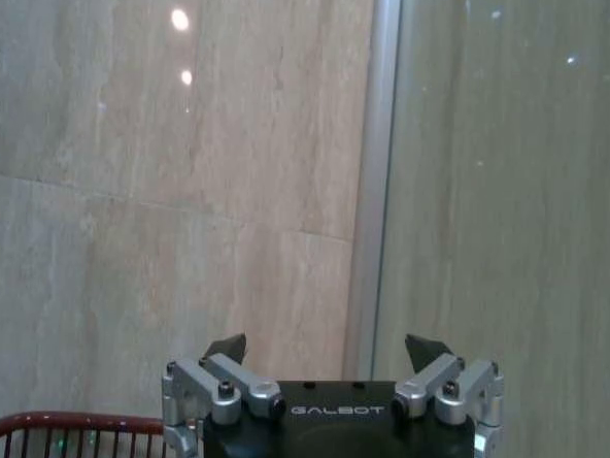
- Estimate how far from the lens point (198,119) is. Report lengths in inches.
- 18.0 inches.
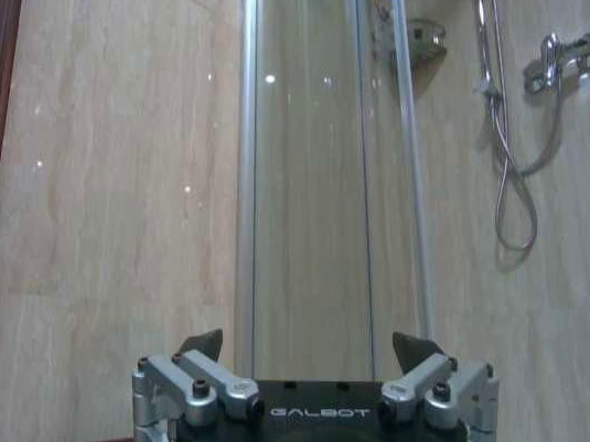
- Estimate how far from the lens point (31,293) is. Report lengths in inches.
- 24.7 inches.
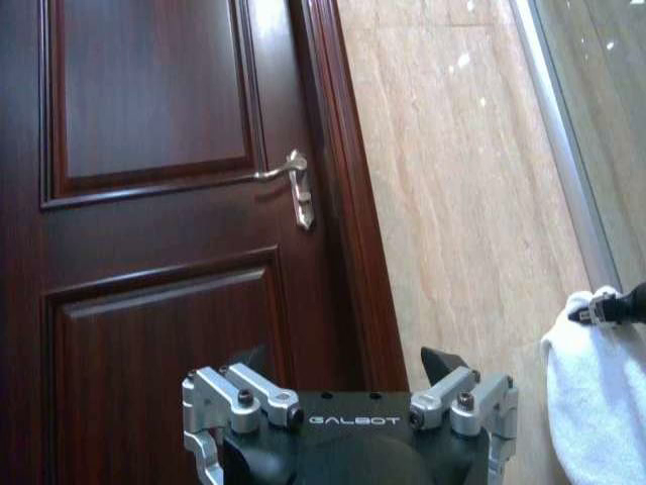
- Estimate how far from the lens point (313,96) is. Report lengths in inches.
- 29.6 inches.
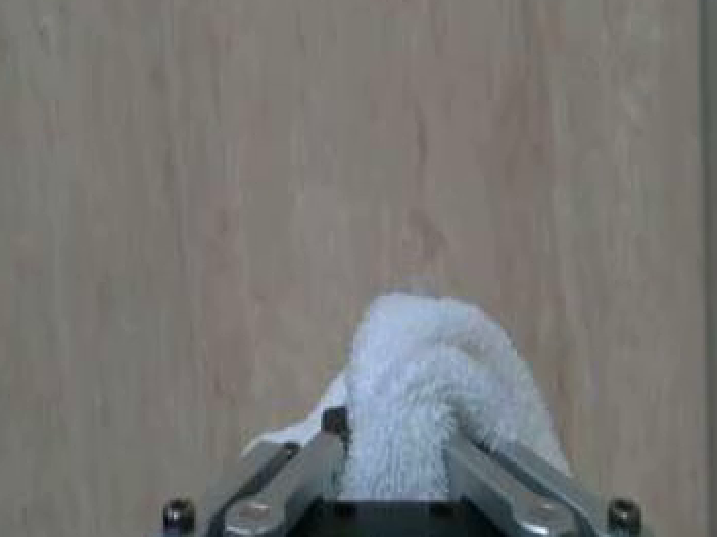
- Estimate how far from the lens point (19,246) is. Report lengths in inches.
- 11.7 inches.
